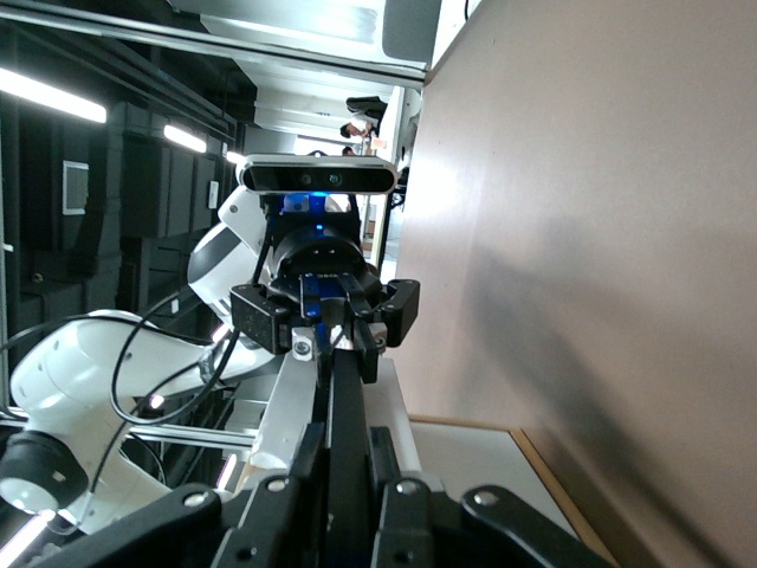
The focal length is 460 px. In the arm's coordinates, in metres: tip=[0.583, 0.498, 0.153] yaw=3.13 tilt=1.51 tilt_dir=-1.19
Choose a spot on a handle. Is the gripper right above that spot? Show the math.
Handle: pixel (344, 397)
Where the gripper would land: (740, 488)
Offset right in the picture ≈ 0.011 m, ignoring height (the point only appears left of the landing spot because of the viewpoint)
Offset up in the picture ≈ 0.016 m
Picture right, in the arm's axes = (cos(yaw), sin(yaw)) = (cos(3.13), sin(3.13)) = (-1.000, 0.012)
Picture up, in the arm's axes = (-sin(yaw), cos(yaw)) = (-0.012, -1.000)
Move = offset right × picture right + offset up × picture up = 0.011 × (-1.000, 0.012) + 0.016 × (-0.012, -1.000) = (-0.011, -0.016) m
Target = tip + move = (0.583, 0.498) + (-0.011, -0.016) = (0.572, 0.482) m
Length of the move = √((-0.011)² + (-0.016)²) = 0.019 m
Lined up (within 0.02 m)? 0.019 < 0.02, so yes
